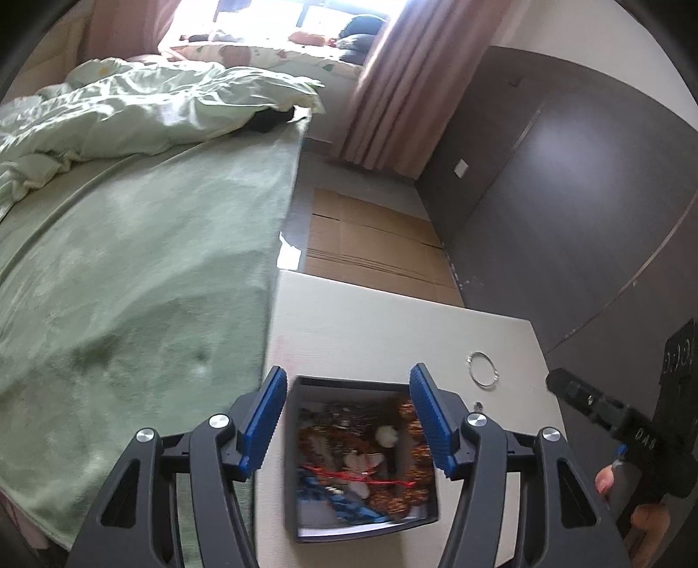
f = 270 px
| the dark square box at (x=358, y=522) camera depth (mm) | 155 |
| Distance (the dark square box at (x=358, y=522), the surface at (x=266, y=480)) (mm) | 80 |
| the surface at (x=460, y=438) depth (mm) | 70 |
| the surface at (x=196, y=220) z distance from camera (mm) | 304 |
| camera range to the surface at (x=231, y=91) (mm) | 470 |
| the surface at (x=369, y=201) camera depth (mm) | 1378 |
